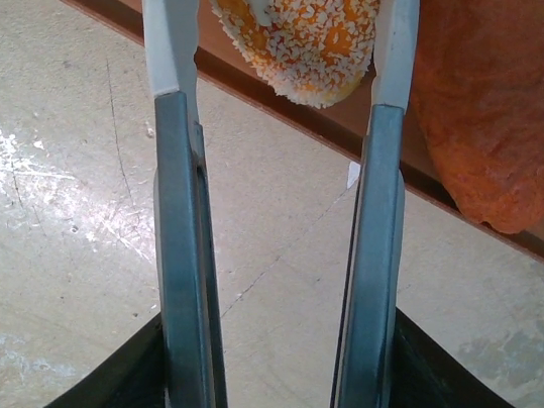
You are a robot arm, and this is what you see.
Okay, the flat orange loaf at (x=496, y=101) versus pixel (x=328, y=280): which one's closer to the camera?
Answer: That would be the flat orange loaf at (x=496, y=101).
Looking at this photo, would you say pixel (x=86, y=37) is nearer to the camera than the crumb-coated bun at (x=298, y=46)?
Answer: No.
How far off is pixel (x=324, y=243) from whoever took this picture?
Answer: Looks like 20.5 cm.
Can you tell how far pixel (x=295, y=42) is from the camera?
Answer: It's 12.9 cm away.
Is pixel (x=84, y=99) or is pixel (x=5, y=306) the farther one from the camera?
Answer: Pixel (x=5, y=306), by depth.
How far does the camera sit from pixel (x=110, y=247)?
Answer: The depth is 19.5 cm.
how far between the crumb-coated bun at (x=298, y=46) and the flat orange loaf at (x=496, y=101)
Answer: Close to 7.3 cm.
